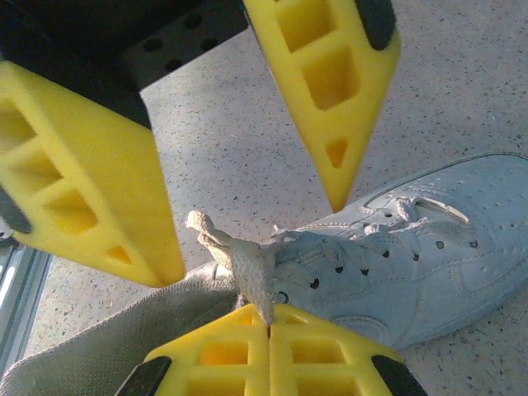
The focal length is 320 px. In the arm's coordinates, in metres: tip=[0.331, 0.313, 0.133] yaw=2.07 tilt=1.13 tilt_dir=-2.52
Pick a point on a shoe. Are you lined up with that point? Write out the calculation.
Shoe: pixel (424, 255)
Where the gripper would land if lowered vertically: (270, 321)
Error right in the image ≈ 0.059 m
Error up in the image ≈ 0.039 m
Image right, in the arm's axes = (cos(yaw), sin(yaw)) = (cos(2.07), sin(2.07)) = (-0.479, 0.878)
Image up, in the arm's axes = (-sin(yaw), cos(yaw)) = (-0.878, -0.479)
Move = error right × image right + error up × image up = 0.059 × (-0.479, 0.878) + 0.039 × (-0.878, -0.479) = (-0.063, 0.033) m
New position = tip + move = (0.331, 0.313) + (-0.063, 0.033) = (0.268, 0.346) m
Length of the move = √((-0.063)² + 0.033²) = 0.071 m
Lined up (within 0.02 m)? 0.071 ≥ 0.02, so no
